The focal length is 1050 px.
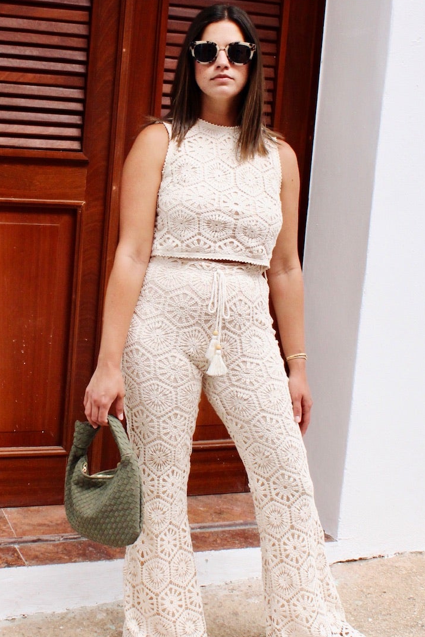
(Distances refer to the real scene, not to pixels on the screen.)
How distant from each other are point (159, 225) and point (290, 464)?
2.59 feet

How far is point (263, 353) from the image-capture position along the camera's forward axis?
3.09 metres

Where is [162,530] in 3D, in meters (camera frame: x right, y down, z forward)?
(-0.15, 0.62, 3.13)

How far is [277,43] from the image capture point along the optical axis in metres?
3.97

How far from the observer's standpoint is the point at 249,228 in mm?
2997

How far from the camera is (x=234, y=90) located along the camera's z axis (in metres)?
2.94

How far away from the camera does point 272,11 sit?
3926mm

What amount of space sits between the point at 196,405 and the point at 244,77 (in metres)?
0.96

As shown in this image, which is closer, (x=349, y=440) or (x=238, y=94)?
(x=238, y=94)

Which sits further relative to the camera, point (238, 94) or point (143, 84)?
point (143, 84)

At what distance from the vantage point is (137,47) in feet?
12.3

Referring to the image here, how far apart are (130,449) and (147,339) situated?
318 mm

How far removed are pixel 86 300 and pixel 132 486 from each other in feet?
3.70

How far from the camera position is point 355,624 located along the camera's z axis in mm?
3623

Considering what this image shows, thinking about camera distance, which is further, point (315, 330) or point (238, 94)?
point (315, 330)

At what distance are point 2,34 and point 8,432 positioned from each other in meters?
1.44

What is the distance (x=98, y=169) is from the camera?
3.78m

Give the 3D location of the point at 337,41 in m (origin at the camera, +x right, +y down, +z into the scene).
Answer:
(0.47, -1.05, 3.93)

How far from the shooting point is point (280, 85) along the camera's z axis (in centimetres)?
399

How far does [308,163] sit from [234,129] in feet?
3.65

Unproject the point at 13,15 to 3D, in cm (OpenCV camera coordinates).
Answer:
(-68, -105, 352)
